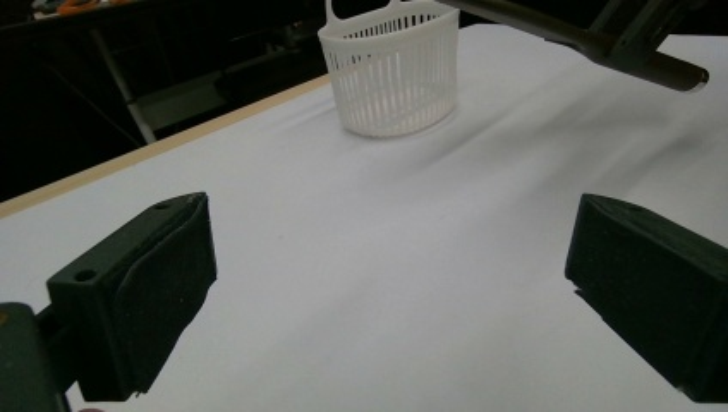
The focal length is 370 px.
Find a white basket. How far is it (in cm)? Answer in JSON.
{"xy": [390, 47], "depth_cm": 30.1}
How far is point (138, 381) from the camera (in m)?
0.066
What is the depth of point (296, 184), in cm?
31.5
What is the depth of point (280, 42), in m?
1.557
